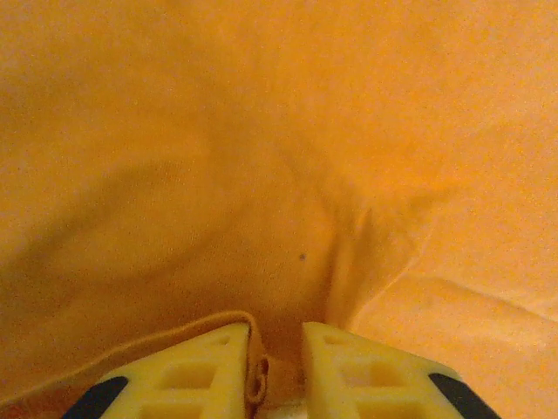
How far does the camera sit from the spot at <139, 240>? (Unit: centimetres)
9.3 centimetres from the camera.

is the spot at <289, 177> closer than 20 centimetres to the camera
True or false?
true

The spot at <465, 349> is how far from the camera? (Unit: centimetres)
Roughly 14.2 centimetres.

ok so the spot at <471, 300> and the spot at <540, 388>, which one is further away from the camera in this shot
That's the spot at <540, 388>.

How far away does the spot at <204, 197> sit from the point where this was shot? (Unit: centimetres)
Roughly 9.5 centimetres.

